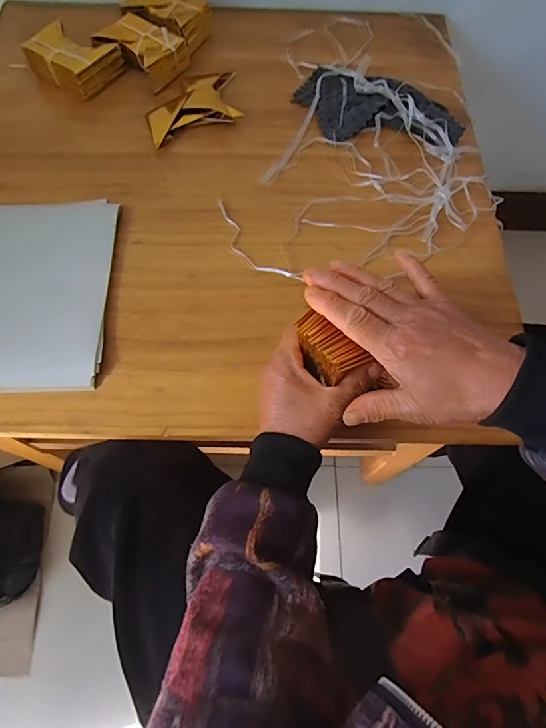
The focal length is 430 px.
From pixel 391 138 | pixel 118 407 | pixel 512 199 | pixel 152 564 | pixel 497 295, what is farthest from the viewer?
pixel 512 199

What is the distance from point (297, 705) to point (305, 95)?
63.5 cm

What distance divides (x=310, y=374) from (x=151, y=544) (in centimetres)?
19.6

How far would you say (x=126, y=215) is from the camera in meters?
0.491

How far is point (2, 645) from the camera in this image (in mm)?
708

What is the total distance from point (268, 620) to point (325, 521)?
56.3 cm

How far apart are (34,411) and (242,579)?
0.252m

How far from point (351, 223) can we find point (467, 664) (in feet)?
1.335

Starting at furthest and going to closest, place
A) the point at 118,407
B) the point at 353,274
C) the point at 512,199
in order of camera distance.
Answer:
1. the point at 512,199
2. the point at 118,407
3. the point at 353,274

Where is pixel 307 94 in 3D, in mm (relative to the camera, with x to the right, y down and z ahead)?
(45, -353, 568)

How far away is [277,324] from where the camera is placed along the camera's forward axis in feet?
1.447

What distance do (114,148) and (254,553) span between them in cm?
50.4

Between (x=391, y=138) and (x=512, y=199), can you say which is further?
(x=512, y=199)

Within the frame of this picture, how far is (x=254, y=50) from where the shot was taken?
0.607 metres

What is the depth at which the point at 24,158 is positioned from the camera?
53.0 centimetres

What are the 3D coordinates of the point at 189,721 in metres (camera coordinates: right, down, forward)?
(-0.044, 0.187, 0.228)

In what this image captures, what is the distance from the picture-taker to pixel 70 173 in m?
0.522

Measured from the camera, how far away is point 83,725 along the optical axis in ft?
2.283

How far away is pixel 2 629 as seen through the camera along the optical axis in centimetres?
71.6

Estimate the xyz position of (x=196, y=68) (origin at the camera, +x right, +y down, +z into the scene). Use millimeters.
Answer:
(-104, -402, 590)

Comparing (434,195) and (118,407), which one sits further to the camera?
(434,195)

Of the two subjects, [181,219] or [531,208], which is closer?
[181,219]

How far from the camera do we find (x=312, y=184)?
1.694ft
